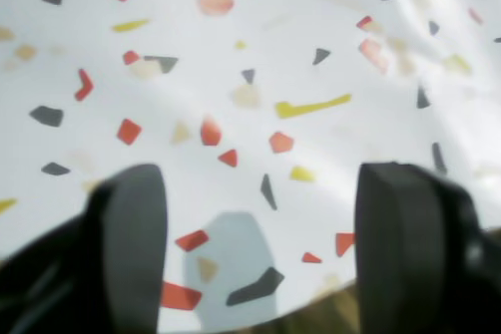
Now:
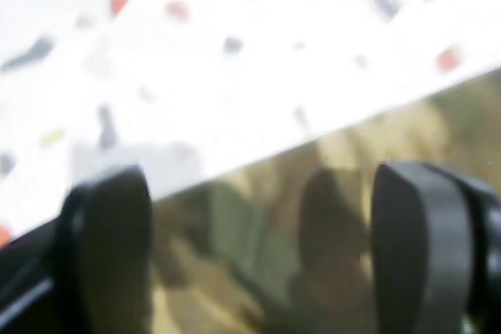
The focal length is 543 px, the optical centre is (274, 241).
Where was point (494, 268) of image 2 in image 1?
on the gripper
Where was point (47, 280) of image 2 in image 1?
on the gripper
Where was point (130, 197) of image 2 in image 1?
on the gripper
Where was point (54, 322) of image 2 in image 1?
on the gripper
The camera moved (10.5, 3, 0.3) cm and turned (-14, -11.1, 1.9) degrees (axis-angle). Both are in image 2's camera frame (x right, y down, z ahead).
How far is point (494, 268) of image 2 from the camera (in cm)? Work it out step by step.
Match in image 1: it moves with the camera, so can't triangulate
Depth by eye: about 8.1 cm
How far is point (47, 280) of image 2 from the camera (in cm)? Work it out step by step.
Match in image 1: it moves with the camera, so can't triangulate
Depth by eye: about 8.2 cm
